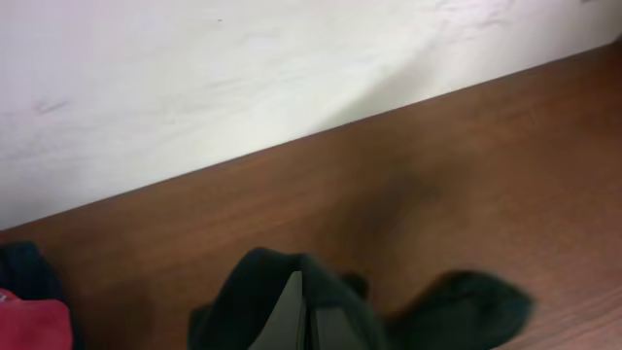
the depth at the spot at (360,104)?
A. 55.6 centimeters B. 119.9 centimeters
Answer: A.
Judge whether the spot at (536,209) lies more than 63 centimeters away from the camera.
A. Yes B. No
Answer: B.
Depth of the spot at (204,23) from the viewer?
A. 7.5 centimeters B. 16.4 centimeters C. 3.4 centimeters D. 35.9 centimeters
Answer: D.
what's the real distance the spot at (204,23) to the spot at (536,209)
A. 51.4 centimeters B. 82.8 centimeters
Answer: A.
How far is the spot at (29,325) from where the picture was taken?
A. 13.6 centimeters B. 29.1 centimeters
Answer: B.
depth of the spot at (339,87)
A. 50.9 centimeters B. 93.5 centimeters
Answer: A.
